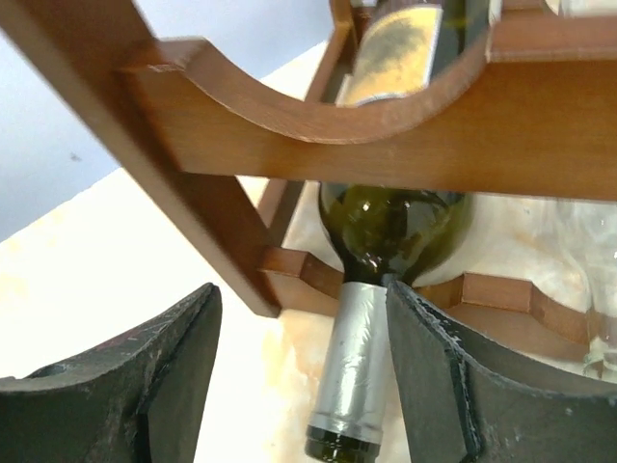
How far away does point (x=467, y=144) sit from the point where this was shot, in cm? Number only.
9.2
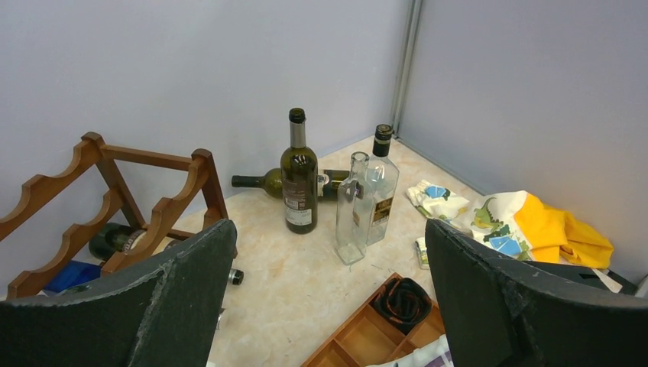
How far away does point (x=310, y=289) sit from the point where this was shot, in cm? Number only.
64.4
